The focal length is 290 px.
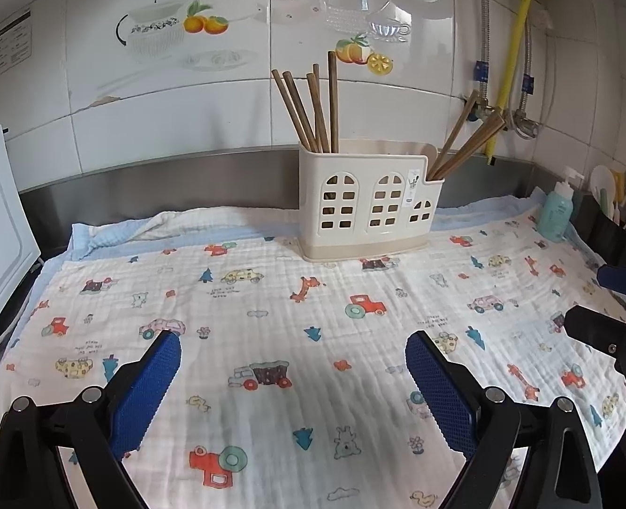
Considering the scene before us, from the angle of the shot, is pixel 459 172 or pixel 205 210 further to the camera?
pixel 459 172

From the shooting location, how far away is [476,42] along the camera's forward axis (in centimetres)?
37.8

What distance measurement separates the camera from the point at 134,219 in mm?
404

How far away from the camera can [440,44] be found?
37.7cm

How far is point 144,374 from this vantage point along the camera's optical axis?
0.250ft

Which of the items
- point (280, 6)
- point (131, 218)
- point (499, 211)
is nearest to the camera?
point (280, 6)

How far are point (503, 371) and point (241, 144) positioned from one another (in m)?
0.457

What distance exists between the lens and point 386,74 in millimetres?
397

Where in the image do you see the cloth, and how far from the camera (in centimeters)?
(289, 306), 30.3 centimeters

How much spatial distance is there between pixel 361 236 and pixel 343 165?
0.100m

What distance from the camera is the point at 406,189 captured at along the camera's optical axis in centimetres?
33.8

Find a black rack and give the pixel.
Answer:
[608,226]

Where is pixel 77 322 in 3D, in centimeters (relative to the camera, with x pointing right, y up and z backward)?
(-27.2, -8.1, -24.7)

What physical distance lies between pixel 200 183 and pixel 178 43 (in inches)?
8.81

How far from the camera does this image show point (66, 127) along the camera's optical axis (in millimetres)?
304

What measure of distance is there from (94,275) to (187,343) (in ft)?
0.651

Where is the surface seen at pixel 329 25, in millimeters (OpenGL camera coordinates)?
(32, 344, -334)

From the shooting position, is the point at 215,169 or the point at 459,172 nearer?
the point at 215,169

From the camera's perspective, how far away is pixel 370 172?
0.313m
